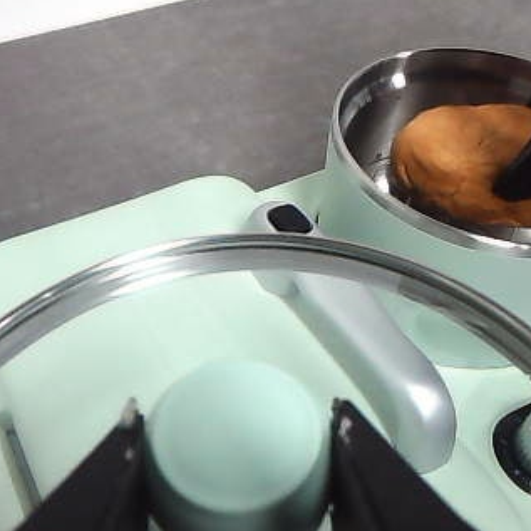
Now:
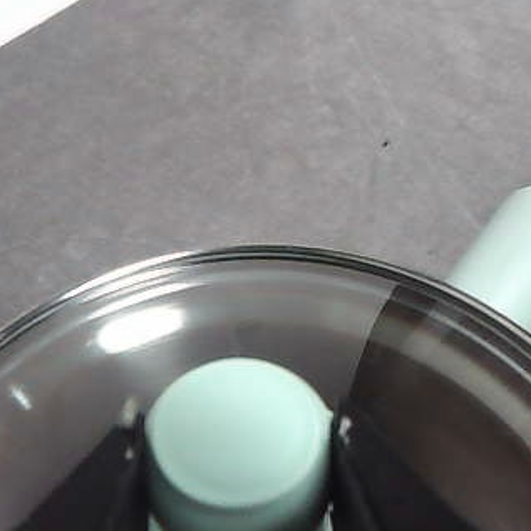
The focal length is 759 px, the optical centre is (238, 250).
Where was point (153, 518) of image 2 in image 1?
on the gripper
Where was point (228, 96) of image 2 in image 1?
[491, 34]
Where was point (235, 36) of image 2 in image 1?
[507, 0]
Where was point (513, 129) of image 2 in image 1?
out of view
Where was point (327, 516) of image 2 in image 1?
on the gripper
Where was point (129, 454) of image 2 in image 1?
on the gripper
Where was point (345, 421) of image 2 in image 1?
on the gripper
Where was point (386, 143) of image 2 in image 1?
out of view
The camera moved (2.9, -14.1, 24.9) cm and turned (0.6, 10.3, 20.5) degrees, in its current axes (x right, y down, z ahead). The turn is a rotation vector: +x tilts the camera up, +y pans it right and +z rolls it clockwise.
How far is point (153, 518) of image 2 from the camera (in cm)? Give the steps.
Same point in image 1: it moves with the camera, so can't triangulate
Depth by eye ≈ 10.6 cm
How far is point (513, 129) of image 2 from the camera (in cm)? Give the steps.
Same point in image 1: out of view, so can't triangulate
Depth by eye ≈ 45.1 cm
